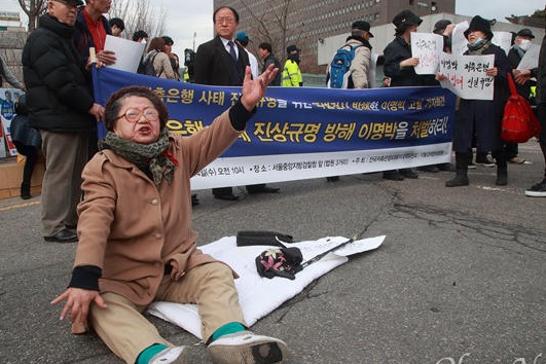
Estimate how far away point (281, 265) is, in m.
3.13
